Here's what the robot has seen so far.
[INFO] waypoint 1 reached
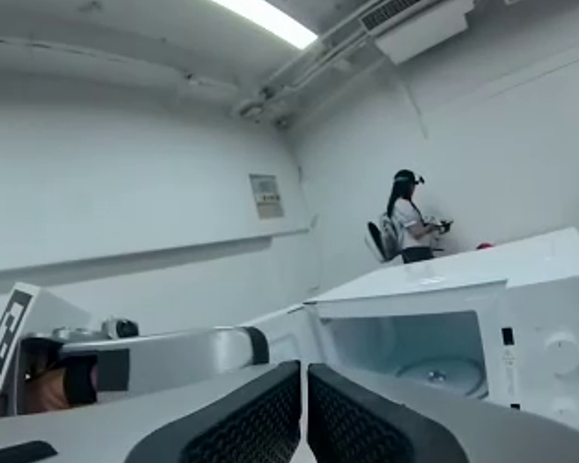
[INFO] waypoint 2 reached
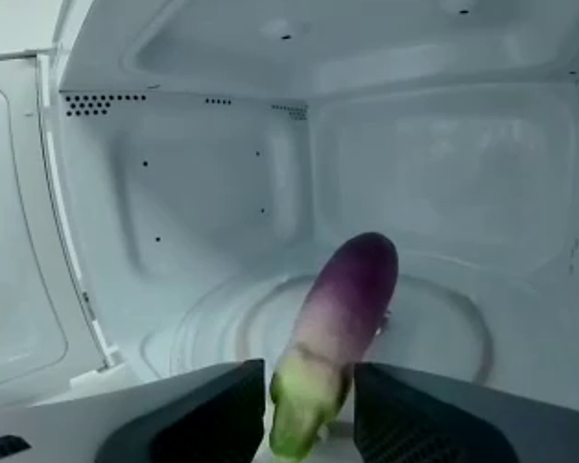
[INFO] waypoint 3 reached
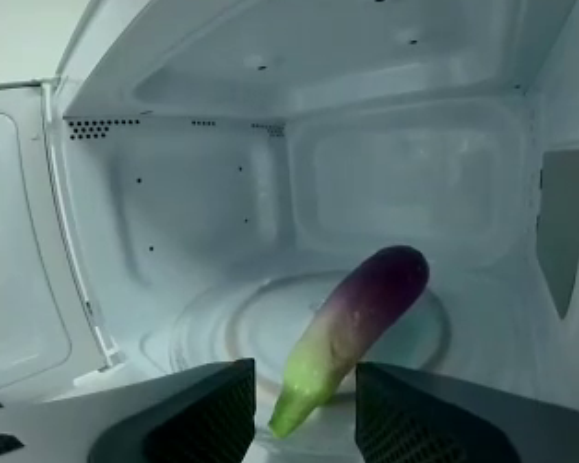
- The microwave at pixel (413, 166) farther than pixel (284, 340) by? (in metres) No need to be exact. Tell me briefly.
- Roughly 0.1 metres farther from the camera.
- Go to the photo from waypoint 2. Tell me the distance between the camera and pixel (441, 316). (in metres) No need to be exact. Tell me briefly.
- 0.2 metres or so.
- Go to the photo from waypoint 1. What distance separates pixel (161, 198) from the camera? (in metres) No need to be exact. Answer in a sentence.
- Pixel (161, 198) sits about 2.4 metres away.
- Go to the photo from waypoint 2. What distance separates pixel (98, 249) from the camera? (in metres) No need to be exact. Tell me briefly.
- About 0.2 metres from the camera.
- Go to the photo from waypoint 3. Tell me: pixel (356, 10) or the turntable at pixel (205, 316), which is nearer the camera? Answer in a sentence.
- It looks like pixel (356, 10) is nearer.
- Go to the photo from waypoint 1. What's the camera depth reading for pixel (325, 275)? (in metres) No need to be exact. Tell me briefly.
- Around 3.7 metres.
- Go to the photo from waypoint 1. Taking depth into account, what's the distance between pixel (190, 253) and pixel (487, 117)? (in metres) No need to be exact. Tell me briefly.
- Roughly 3.1 metres.
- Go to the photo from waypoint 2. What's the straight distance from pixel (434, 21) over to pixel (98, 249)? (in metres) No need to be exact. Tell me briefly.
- Looks like 0.3 metres.
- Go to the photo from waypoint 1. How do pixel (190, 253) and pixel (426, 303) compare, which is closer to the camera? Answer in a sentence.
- It's pixel (426, 303).
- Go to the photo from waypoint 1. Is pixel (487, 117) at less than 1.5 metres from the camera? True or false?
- False.
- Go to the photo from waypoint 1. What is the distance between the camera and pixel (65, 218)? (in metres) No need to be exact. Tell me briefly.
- Close to 1.8 metres.
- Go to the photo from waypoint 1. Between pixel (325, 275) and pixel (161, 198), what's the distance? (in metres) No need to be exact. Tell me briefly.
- About 2.3 metres.
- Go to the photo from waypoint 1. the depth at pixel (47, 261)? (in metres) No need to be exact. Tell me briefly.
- 1.7 metres.
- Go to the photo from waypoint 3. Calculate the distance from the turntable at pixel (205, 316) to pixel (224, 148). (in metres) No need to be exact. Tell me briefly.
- Best guess: 0.2 metres.
